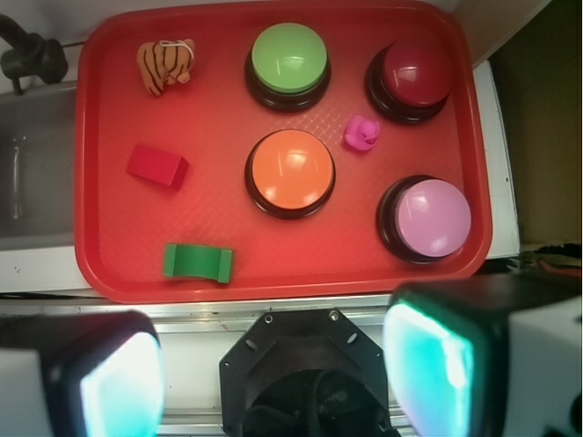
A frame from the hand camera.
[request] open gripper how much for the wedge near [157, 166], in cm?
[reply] about 3.2cm
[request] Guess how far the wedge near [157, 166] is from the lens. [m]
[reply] about 0.286m
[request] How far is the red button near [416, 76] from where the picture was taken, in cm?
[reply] about 27.7cm
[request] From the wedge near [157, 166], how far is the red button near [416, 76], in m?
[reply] about 0.263m
